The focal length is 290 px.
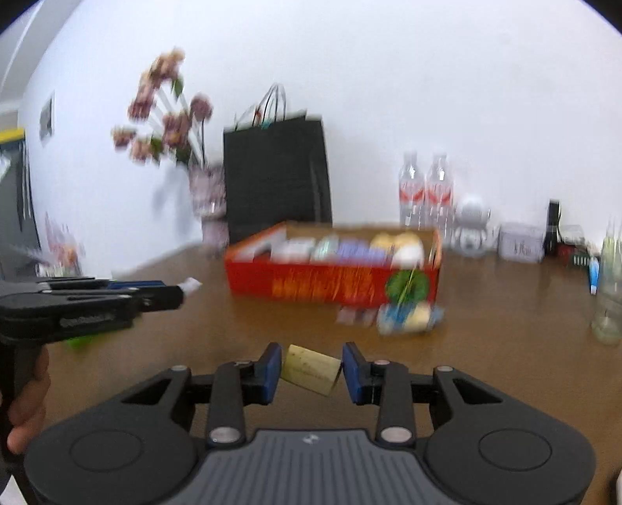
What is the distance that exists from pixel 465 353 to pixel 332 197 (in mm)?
548

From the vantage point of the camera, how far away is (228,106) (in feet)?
2.54

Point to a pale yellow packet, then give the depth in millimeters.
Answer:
[311,370], 115 millimeters

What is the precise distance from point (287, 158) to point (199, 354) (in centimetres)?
47.7

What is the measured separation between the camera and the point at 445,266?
51.9 centimetres

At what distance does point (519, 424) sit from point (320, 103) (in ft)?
2.50

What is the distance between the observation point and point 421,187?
23.73 inches

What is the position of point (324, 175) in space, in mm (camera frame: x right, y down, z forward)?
(32, -191, 702)

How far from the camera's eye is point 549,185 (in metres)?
0.51

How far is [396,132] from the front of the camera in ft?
2.08

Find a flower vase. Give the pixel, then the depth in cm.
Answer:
(207, 202), 75.1 cm

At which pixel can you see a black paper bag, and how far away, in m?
[277, 179], 0.662 m

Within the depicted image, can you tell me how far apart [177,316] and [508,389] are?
1.449 ft

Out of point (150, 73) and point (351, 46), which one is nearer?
point (150, 73)

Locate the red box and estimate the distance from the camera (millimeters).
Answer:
(330, 281), 390 millimeters

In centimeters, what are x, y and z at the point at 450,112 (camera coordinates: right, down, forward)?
(32.0, -33.4, 56.7)

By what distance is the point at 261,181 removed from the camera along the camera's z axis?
682 mm

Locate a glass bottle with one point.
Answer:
(608,295)

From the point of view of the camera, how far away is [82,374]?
0.26m

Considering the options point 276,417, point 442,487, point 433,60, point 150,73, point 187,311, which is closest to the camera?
point 442,487

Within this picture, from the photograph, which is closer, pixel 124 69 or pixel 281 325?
pixel 281 325

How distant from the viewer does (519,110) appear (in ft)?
1.61
